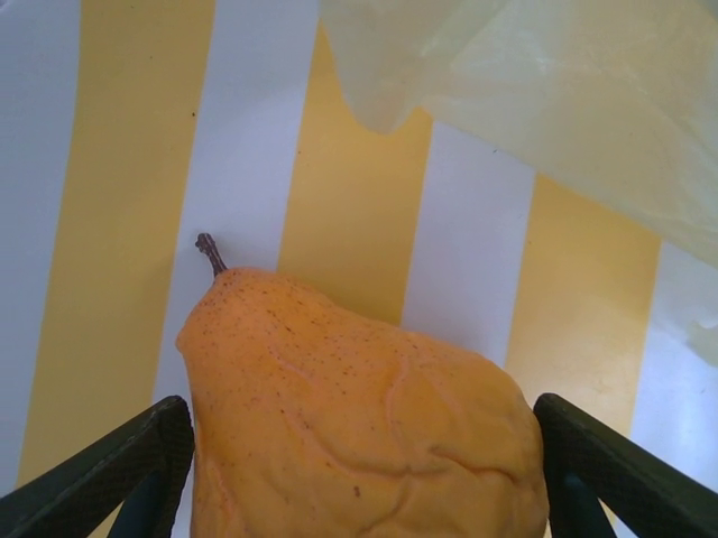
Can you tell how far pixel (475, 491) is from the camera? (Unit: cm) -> approximately 7 cm
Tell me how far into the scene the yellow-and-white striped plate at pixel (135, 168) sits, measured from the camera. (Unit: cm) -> approximately 12 cm
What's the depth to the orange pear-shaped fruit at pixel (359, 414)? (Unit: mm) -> approximately 72 mm
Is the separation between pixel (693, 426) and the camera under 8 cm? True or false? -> false
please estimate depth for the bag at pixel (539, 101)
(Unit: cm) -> approximately 11 cm
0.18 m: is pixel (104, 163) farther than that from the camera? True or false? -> false
